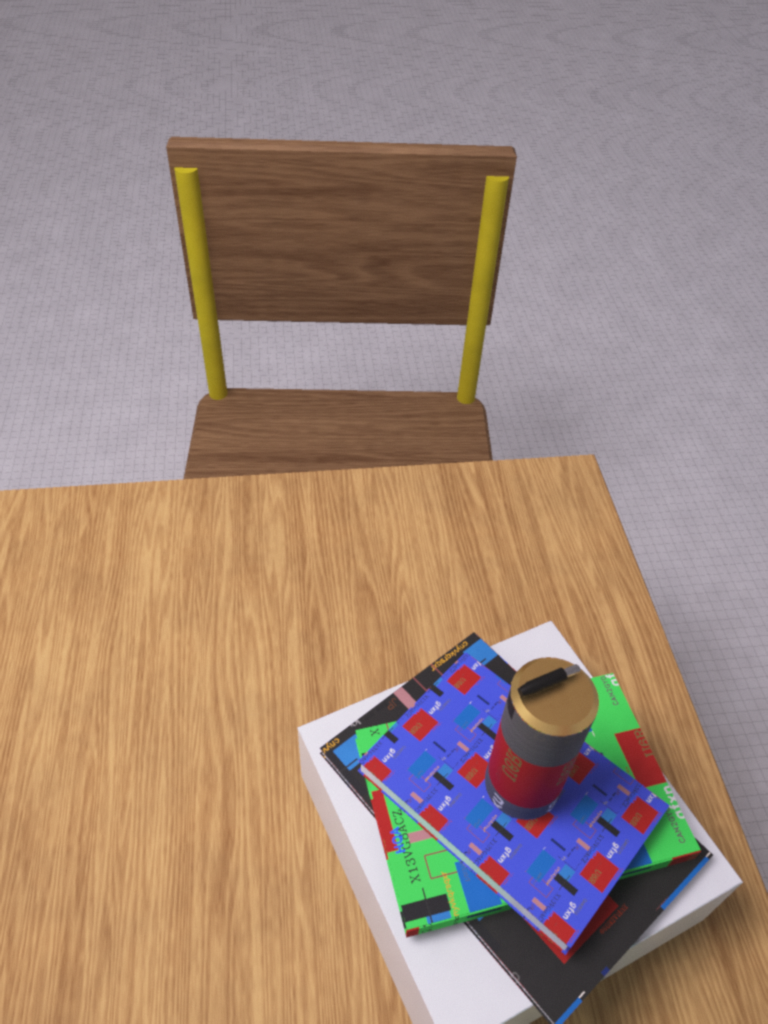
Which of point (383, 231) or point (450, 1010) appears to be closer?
point (450, 1010)

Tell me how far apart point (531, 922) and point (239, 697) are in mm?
344

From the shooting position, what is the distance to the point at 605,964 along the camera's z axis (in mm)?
568

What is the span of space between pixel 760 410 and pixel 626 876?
5.490 ft

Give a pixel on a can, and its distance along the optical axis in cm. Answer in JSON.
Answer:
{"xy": [539, 740], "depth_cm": 50.7}

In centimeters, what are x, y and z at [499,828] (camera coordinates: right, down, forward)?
(8.0, 21.9, 59.3)

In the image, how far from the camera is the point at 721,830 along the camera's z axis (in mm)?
734

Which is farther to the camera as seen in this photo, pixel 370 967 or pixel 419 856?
pixel 370 967

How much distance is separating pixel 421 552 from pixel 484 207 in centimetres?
46.1

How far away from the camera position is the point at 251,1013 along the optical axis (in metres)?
0.631

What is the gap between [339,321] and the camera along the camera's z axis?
1.211 meters

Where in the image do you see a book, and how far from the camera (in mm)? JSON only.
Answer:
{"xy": [494, 844], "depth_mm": 585}

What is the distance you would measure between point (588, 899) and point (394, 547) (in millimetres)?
440

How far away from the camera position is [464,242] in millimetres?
1120

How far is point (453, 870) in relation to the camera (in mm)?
590

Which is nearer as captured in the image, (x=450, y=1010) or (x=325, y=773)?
(x=450, y=1010)

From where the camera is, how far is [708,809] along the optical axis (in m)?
0.746

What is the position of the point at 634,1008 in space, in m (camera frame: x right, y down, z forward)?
(0.188, 0.372, 0.642)

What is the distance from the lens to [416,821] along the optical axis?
610mm
